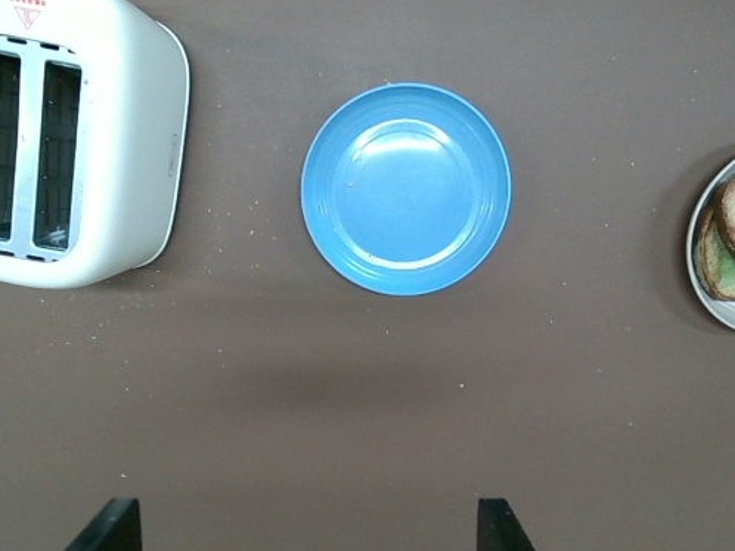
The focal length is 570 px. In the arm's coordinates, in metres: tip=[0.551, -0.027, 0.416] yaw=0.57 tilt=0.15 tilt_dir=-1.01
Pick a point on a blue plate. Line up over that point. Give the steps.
Blue plate: at (406, 169)
Spot straight below the gripper: (337, 262)
Error right in the picture: about 0.069 m
Error up in the picture: about 0.087 m
Picture right, in the arm's axes = (cos(yaw), sin(yaw)) = (cos(0.57), sin(0.57)) = (0.842, 0.540)
Picture up, in the arm's axes = (-sin(yaw), cos(yaw)) = (-0.540, 0.842)
Move = error right * picture right + error up * picture up = 0.069 * (0.842, 0.540) + 0.087 * (-0.540, 0.842) = (0.011, 0.111) m
New position = tip + move = (0.551, -0.027) + (0.011, 0.111) = (0.562, 0.084) m
Distance to move = sqrt(0.011^2 + 0.111^2) = 0.112 m
Lined up to begin with (within 0.02 m)? 0.112 >= 0.02, so no
